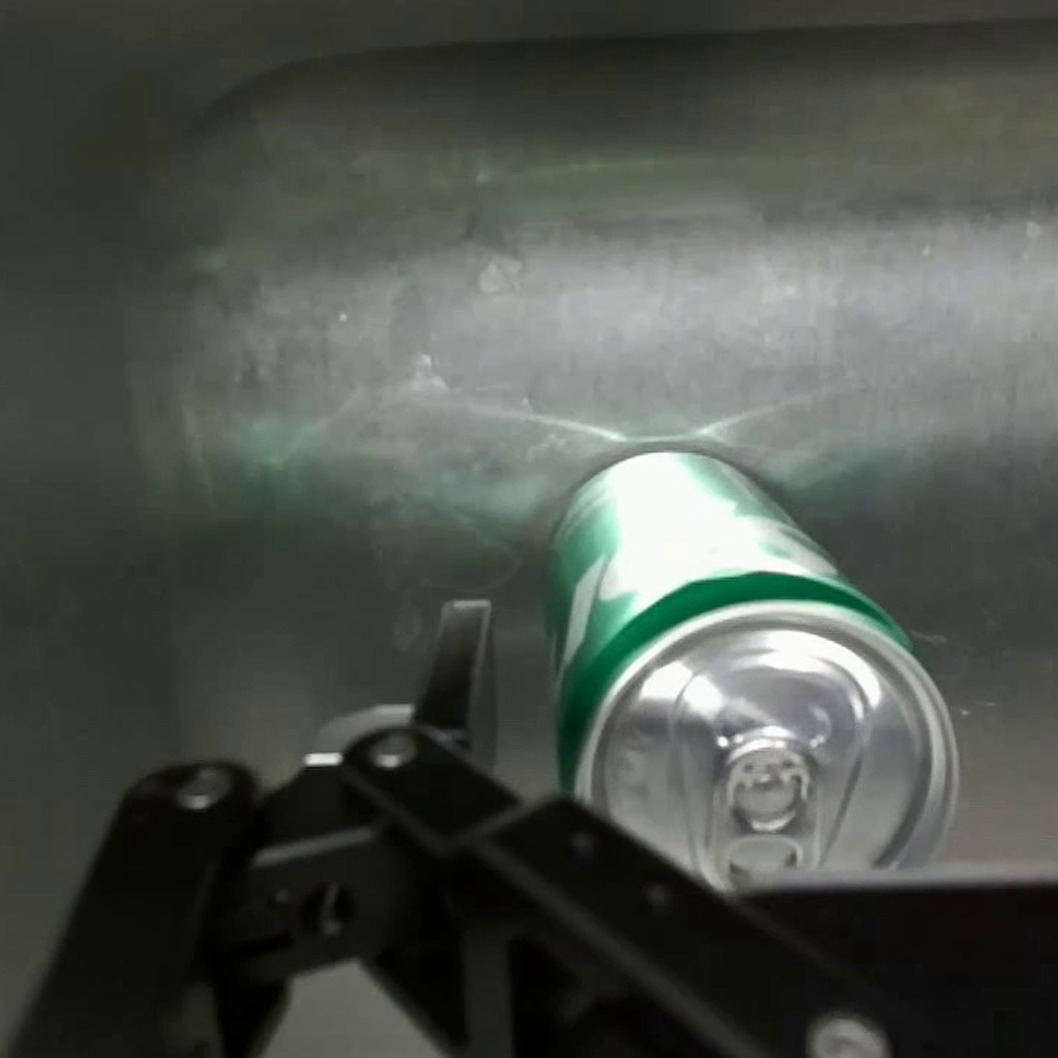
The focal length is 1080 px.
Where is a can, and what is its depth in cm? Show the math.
Pixel: (756, 736)
Edge pixels: (556, 682), (909, 647)
Size in pixels = sqrt((909 - 556)^2 + (682 - 647)^2) = 355 px
Actual size ≈ 5.2 cm
Distance = focal length * actual size / size in pixels = 1080 * 5.2 / 355 = 15.8 cm
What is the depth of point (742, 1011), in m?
0.073
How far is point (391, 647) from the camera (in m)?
0.250
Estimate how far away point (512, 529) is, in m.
0.245
